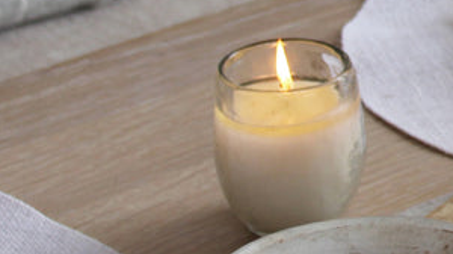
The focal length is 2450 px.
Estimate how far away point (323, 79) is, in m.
1.309
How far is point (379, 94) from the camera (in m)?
1.450
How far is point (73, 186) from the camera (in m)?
1.372
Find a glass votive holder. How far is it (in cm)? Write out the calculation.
Position in the image: (287, 132)
Edges: (286, 227), (289, 40)
Size in pixels = √((289 − 286)² + (227 − 40)²) = 187 px
Physical size ≈ 9.8 cm
Depth = focal length × physical size ÷ size in pixels = 2450 × 9.8 ÷ 187 = 128.4 cm
